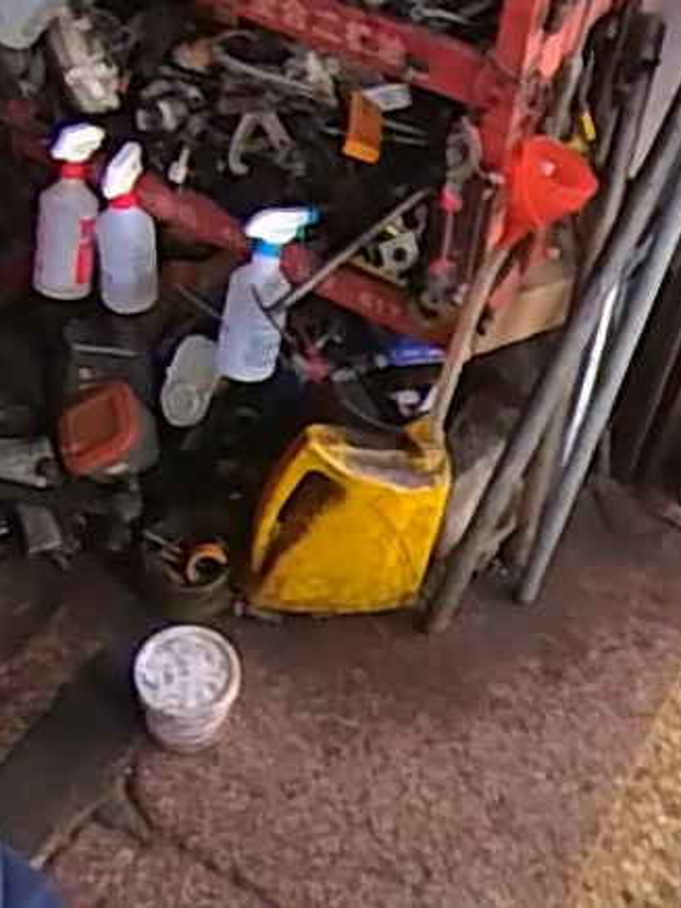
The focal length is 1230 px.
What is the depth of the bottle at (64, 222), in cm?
150.9
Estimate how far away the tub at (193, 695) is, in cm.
146.0
